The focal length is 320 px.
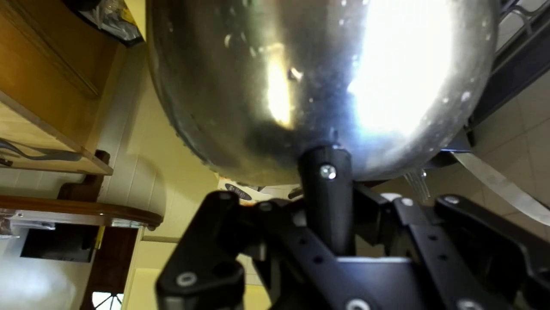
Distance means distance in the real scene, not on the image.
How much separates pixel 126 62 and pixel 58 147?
59.0cm

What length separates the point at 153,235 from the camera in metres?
1.13

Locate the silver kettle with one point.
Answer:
(258, 86)

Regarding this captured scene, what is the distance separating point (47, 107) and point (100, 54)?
31.9 centimetres

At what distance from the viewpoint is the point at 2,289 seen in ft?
9.74

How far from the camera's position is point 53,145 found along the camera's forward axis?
0.90m

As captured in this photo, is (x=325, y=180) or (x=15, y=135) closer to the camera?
(x=325, y=180)

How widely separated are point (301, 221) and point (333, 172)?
2.4 cm

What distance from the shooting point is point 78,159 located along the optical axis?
999mm

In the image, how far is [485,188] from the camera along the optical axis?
1.763ft

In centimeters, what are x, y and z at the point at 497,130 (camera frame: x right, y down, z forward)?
(36.3, -4.2, 52.1)

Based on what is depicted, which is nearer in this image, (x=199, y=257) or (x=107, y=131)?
(x=199, y=257)

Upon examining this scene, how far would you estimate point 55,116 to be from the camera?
102.8cm

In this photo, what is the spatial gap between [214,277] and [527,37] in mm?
378

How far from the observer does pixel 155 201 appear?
3.852ft

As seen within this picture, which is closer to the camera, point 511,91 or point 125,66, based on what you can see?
point 511,91

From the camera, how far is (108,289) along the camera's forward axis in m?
4.06

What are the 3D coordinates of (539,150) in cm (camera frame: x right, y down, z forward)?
(36.3, -0.7, 43.8)
